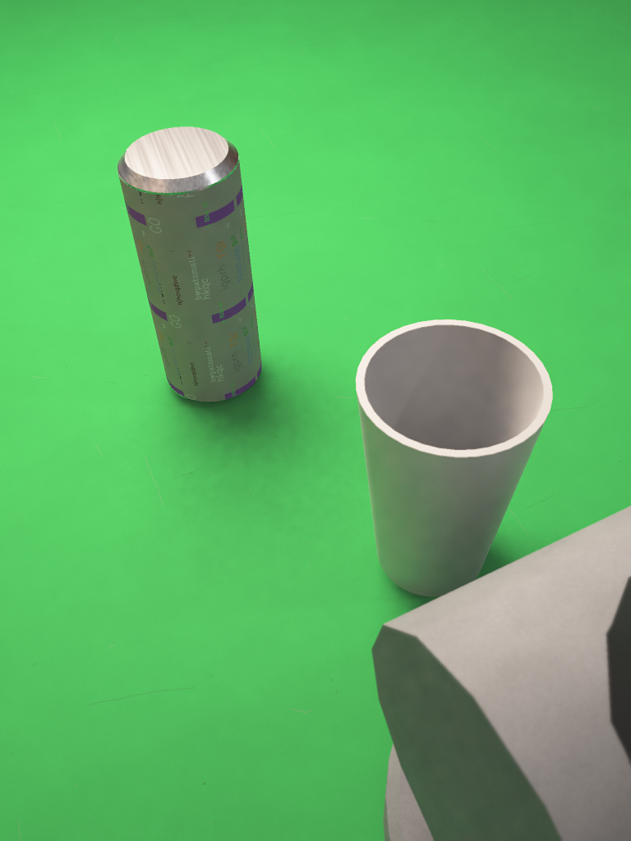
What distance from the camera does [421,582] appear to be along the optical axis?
33.2 cm

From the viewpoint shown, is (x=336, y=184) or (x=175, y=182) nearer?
(x=175, y=182)

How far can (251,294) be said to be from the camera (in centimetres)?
39.1

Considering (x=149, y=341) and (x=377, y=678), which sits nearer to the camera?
(x=377, y=678)

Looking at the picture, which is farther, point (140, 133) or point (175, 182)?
point (140, 133)

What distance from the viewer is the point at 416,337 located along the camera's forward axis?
0.991 ft

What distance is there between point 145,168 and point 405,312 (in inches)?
7.56

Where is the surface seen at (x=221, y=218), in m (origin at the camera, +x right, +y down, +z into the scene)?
(-0.041, -0.089, 0.344)

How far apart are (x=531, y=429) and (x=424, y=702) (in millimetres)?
108

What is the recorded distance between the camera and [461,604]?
0.189m

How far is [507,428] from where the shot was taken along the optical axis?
12.24 inches

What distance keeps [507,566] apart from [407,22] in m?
0.705

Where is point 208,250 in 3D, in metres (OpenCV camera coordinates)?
(-0.048, -0.076, 0.351)

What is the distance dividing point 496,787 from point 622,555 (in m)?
0.061

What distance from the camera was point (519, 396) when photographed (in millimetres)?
297

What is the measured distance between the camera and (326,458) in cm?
39.6

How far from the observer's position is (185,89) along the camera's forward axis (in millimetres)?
682
